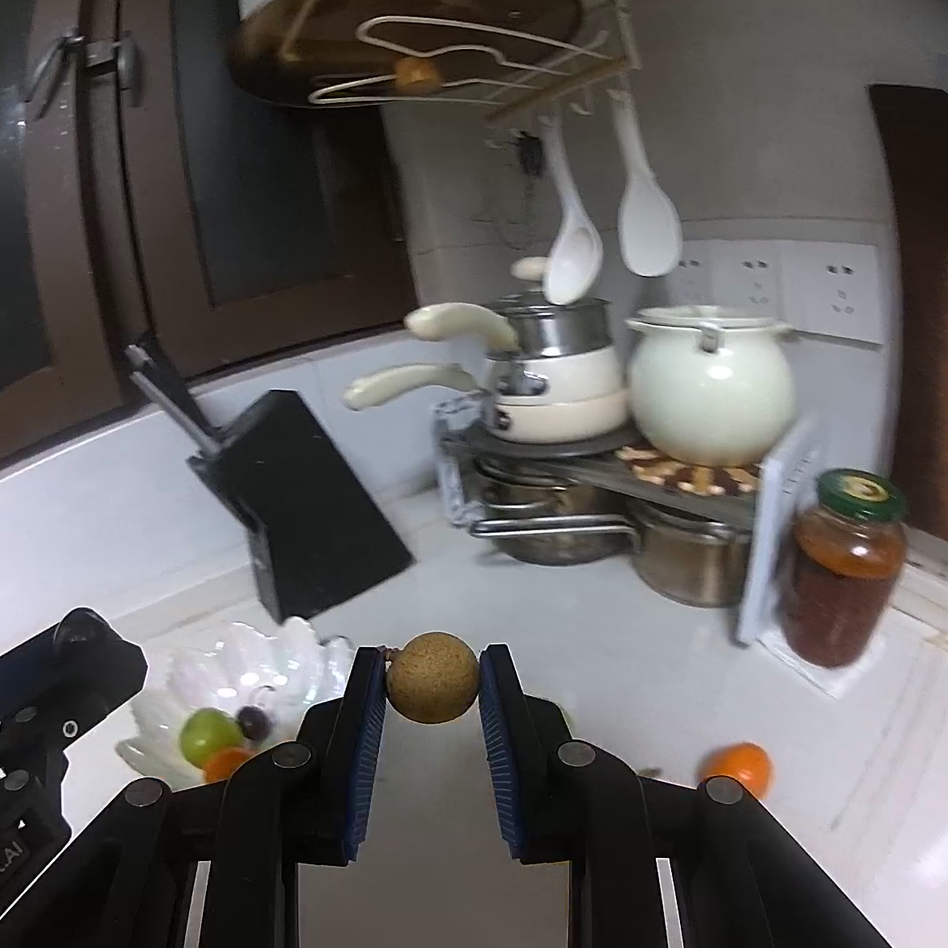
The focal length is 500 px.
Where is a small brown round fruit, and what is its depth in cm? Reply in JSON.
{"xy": [434, 675], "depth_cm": 10.7}
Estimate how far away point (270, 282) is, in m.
0.55
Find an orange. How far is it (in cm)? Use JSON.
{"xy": [747, 763], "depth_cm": 22.1}
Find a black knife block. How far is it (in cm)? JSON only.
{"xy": [323, 541], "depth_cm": 49.7}
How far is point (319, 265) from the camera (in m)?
0.57
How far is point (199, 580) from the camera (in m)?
0.55
